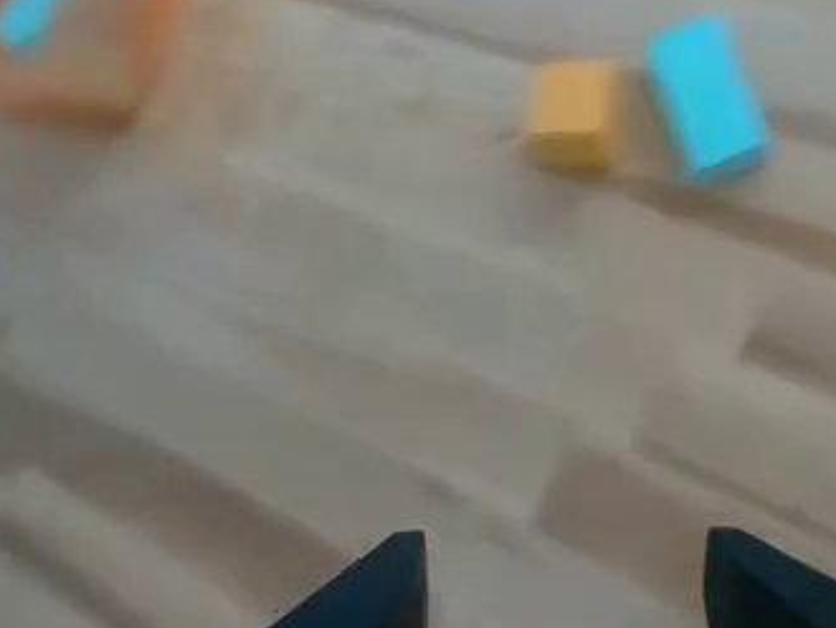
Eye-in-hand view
<question>Seen from the camera, does reaching the pale teal block at pixel (29, 13) from its left put the hand between the yellow-orange block at pixel (573, 87) and the pale teal block at pixel (29, 13)?</question>
<answer>no</answer>
<question>Which side of the small teal block at pixel (703, 87) do I put my fingers on to slide it farther from the gripper, left or right, in the camera view?</question>
<answer>left</answer>
<question>If I pad the canvas so the small teal block at pixel (703, 87) ends up centred, which side needs no padding, right or left?</question>
<answer>left</answer>
<question>When swapping the pale teal block at pixel (29, 13) and the yellow-orange block at pixel (573, 87), which object travels toward the left of the frame: the yellow-orange block at pixel (573, 87) or the pale teal block at pixel (29, 13)?</question>
<answer>the yellow-orange block</answer>
